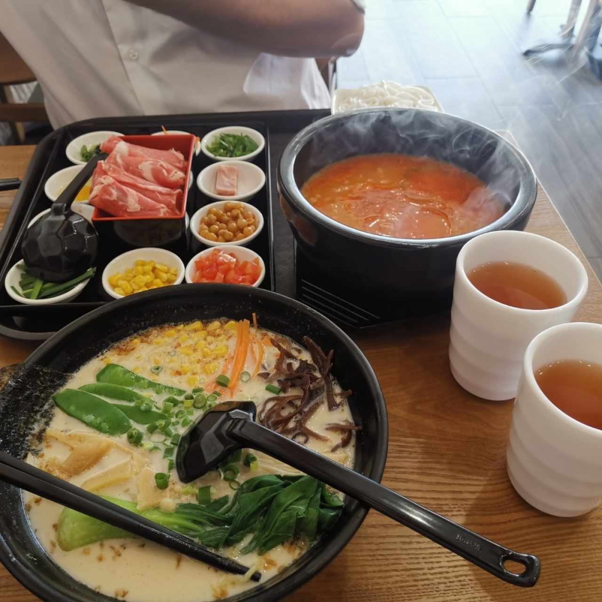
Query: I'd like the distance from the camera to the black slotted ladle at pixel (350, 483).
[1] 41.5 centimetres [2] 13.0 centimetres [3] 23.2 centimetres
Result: [1] 41.5 centimetres
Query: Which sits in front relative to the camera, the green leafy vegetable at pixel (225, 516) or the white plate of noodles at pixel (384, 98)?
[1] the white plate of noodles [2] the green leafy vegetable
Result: [2] the green leafy vegetable
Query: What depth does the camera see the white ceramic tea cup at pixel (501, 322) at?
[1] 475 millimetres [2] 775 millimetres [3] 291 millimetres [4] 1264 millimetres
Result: [1] 475 millimetres
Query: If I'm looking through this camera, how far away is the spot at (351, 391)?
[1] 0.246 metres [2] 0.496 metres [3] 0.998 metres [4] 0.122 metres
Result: [2] 0.496 metres
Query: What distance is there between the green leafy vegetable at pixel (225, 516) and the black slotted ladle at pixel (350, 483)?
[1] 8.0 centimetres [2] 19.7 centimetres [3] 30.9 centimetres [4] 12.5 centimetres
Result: [1] 8.0 centimetres
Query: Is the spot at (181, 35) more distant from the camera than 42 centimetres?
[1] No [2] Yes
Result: [2] Yes
